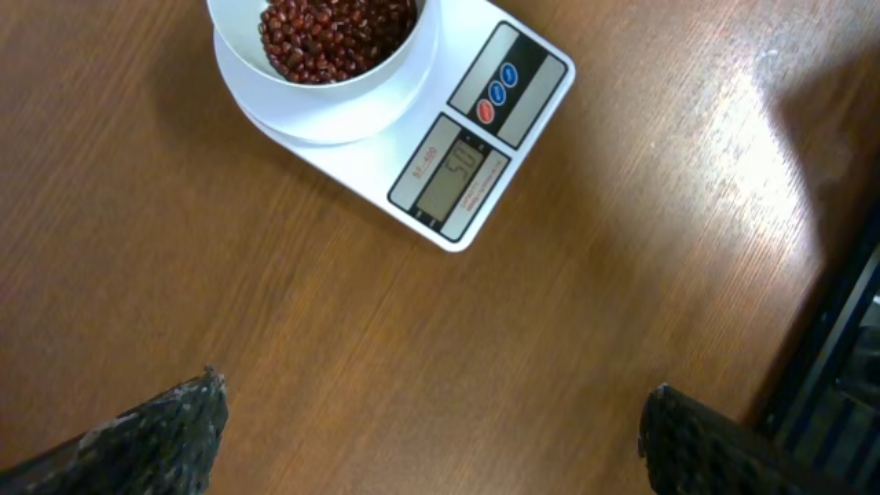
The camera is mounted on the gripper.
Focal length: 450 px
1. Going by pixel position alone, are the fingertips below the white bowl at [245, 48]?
Yep.
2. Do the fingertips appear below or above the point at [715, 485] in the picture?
In the picture, the fingertips are above the point at [715, 485].
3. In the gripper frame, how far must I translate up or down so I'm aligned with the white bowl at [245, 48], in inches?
Moving 2.5 inches up aligns it.
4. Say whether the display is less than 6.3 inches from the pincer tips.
nope
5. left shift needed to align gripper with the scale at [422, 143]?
yep
